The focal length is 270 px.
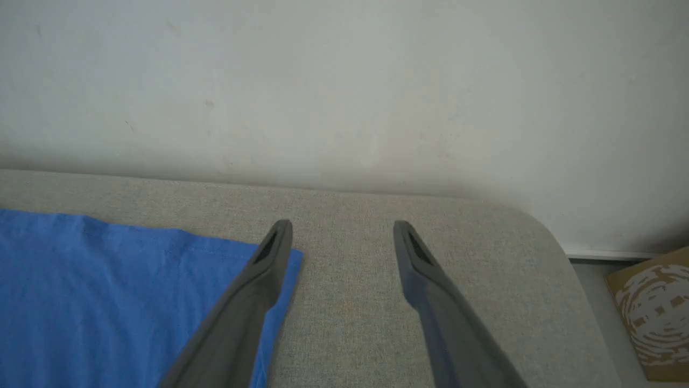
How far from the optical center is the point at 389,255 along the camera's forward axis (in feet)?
0.878

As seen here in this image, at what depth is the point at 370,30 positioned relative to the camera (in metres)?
0.233

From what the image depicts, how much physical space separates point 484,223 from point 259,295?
1.000 feet

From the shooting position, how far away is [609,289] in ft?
2.036

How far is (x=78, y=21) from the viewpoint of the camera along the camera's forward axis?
0.235 meters

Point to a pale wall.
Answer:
(344, 81)

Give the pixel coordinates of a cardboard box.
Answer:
(651,312)

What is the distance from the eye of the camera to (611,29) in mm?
215

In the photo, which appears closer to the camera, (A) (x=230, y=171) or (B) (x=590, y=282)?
(A) (x=230, y=171)

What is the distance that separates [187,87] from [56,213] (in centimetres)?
18.7

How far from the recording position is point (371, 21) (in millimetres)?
227

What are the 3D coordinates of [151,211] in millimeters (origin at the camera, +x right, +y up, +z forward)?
(-199, -19, 274)

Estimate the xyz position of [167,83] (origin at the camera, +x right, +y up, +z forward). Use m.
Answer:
(-0.195, 0.122, 0.291)

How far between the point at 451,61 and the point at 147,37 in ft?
0.960

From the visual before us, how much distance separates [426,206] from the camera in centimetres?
31.8

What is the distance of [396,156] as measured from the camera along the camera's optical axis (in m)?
0.372

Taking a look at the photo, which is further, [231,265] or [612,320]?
[612,320]

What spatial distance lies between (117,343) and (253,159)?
10.31 inches

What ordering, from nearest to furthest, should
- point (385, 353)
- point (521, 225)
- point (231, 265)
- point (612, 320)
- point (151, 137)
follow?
point (385, 353) < point (231, 265) < point (521, 225) < point (151, 137) < point (612, 320)
